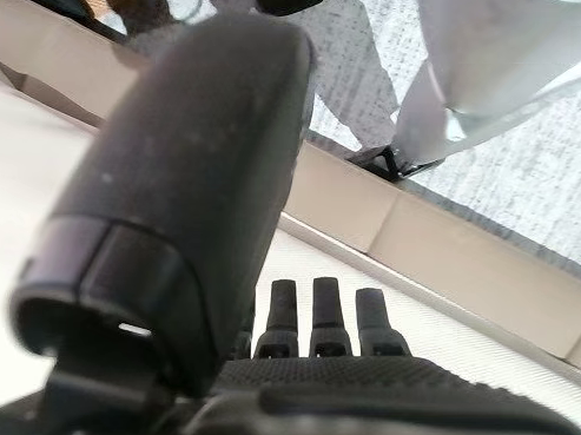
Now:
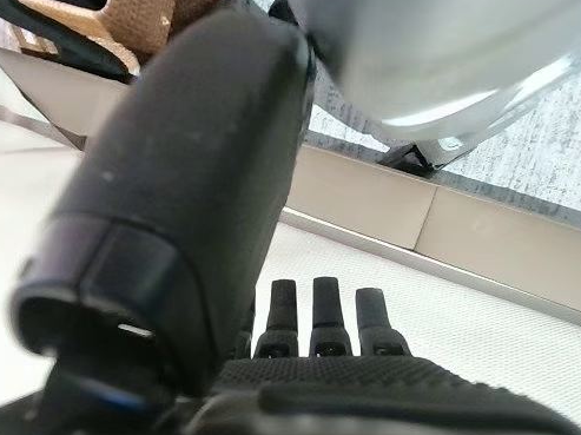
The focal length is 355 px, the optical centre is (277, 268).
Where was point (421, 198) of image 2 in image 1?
[383, 202]
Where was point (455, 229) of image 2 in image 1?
[412, 239]
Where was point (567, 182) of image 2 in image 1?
[523, 209]
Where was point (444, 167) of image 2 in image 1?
[411, 177]
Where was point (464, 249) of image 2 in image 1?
[418, 260]
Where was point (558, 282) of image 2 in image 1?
[501, 305]
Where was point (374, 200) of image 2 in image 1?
[336, 198]
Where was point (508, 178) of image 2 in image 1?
[469, 197]
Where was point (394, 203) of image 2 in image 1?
[355, 203]
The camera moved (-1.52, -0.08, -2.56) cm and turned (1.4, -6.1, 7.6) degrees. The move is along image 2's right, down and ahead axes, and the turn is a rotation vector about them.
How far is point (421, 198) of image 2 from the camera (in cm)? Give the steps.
Same point in image 1: (383, 202)
Lens distortion: small
Corrected for the turn = (383, 202) rotated by (-1.4, 6.1, -7.6) degrees = (415, 192)
Parallax in x = 415 - 421 = -6 px, too small to triangulate
Estimated depth ~ 39.8 cm
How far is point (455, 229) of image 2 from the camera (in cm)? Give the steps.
Same point in image 1: (412, 239)
Lens distortion: small
Corrected for the turn = (412, 239) rotated by (-1.4, 6.1, -7.6) degrees = (452, 226)
Parallax in x = 452 - 455 = -3 px, too small to triangulate
Estimated depth ~ 38.5 cm
